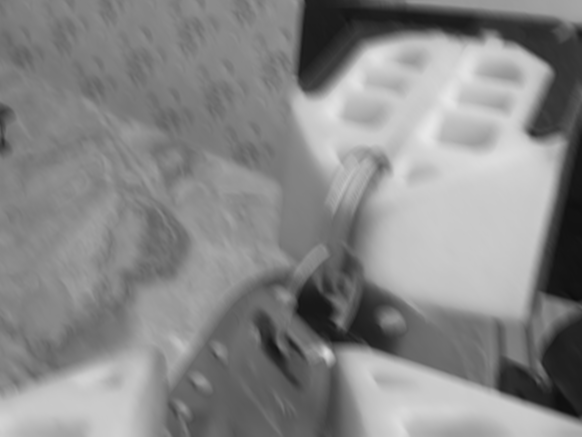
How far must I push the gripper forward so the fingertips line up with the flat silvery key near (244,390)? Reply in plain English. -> Roughly 7 millimeters.
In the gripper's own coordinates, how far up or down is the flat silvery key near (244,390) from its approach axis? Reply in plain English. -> Moving 9 millimeters down aligns it.
